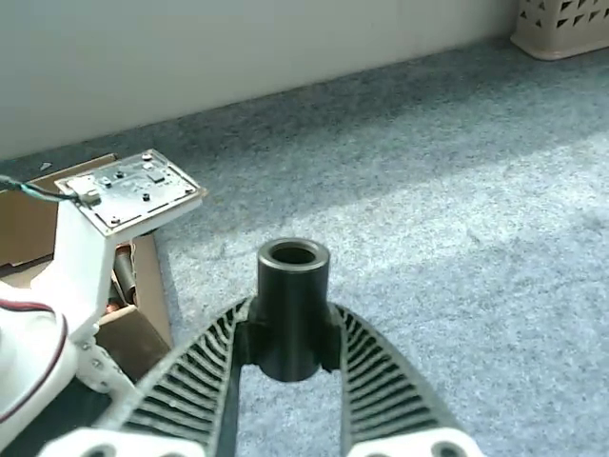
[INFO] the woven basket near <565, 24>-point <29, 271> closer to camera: point <29, 271>
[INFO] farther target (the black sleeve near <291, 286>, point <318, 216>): point <318, 216>
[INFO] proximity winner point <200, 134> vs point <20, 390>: point <20, 390>
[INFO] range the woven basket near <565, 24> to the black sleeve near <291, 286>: 42.7 cm
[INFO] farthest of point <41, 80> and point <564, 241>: point <41, 80>
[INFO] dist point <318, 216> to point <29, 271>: 21.5 cm
